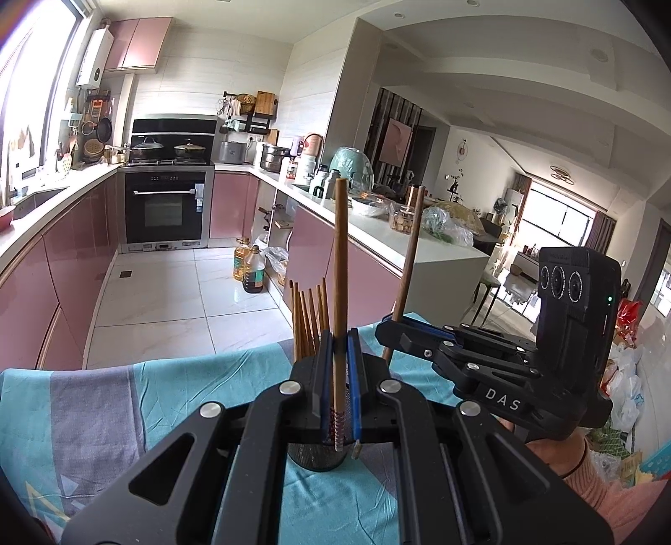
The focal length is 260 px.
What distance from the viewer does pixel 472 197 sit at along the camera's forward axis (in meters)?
4.88

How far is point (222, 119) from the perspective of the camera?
2183mm

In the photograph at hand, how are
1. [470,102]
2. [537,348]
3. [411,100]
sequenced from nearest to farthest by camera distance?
[537,348] < [470,102] < [411,100]

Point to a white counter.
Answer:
(419, 235)

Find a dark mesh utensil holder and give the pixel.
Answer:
(315, 456)

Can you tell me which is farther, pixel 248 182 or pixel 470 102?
pixel 470 102

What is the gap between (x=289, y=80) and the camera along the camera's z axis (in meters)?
2.14

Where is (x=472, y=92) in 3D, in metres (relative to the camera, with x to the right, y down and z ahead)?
(1.599, -2.112, 2.193)

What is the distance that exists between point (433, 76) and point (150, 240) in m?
3.27

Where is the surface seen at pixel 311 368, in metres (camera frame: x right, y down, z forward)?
(-0.010, 0.037, 0.094)

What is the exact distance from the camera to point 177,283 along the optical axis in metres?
1.70

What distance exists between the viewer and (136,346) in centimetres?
107.5

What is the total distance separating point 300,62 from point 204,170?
1468mm

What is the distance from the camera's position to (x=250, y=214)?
2266 millimetres

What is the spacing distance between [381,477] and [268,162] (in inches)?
87.00

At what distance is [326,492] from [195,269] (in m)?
2.08

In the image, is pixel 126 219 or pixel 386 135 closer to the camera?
pixel 126 219

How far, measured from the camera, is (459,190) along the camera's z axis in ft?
15.10

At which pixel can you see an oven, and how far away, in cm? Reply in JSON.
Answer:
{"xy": [165, 209], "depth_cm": 190.2}

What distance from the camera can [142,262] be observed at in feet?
5.83
